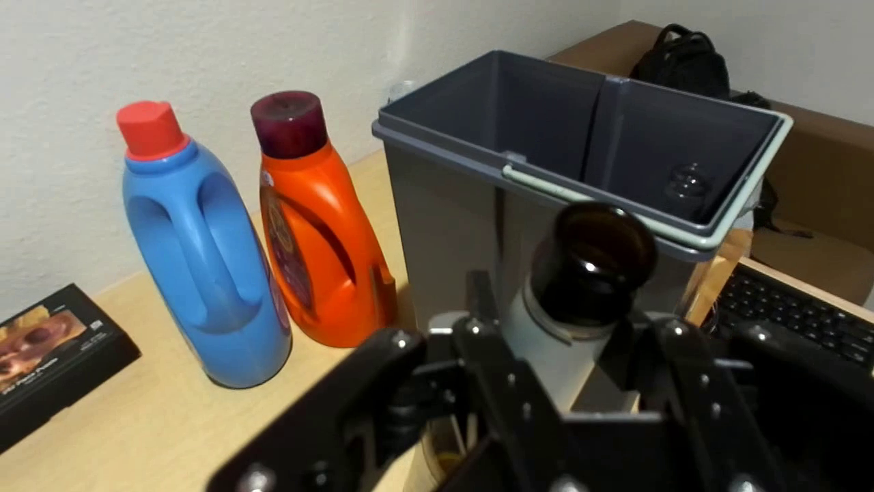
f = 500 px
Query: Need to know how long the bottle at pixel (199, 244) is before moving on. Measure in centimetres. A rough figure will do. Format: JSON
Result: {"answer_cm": 32}
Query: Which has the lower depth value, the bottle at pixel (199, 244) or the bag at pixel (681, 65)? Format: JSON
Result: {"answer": "bottle"}
